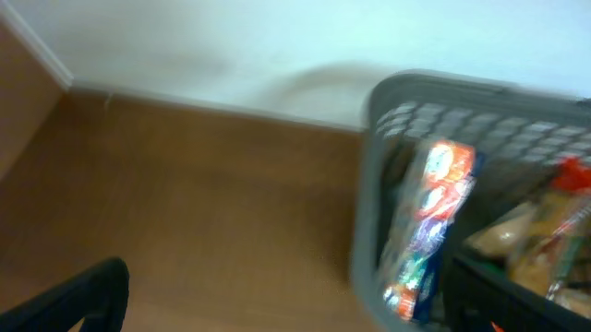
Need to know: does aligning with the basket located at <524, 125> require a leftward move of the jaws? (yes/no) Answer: No
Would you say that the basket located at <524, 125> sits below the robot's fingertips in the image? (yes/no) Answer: No
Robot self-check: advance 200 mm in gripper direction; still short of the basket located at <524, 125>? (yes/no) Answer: Yes
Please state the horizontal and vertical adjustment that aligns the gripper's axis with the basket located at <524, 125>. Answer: Right 302 mm, then down 52 mm
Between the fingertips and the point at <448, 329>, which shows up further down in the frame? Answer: The point at <448, 329>
